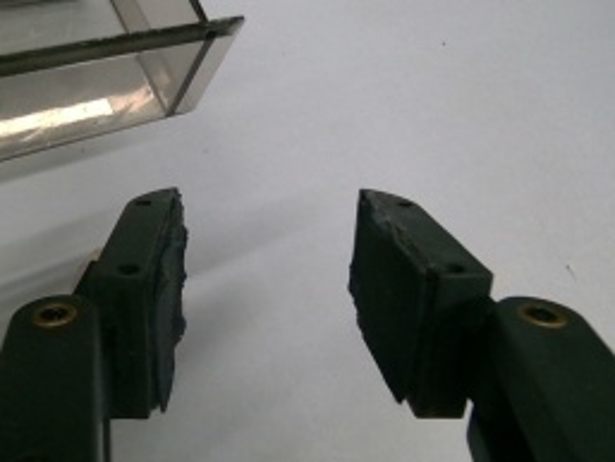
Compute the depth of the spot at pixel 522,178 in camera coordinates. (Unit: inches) 8.1 inches
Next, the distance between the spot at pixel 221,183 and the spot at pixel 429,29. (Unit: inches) 4.9 inches
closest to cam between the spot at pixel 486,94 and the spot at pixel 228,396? The spot at pixel 228,396
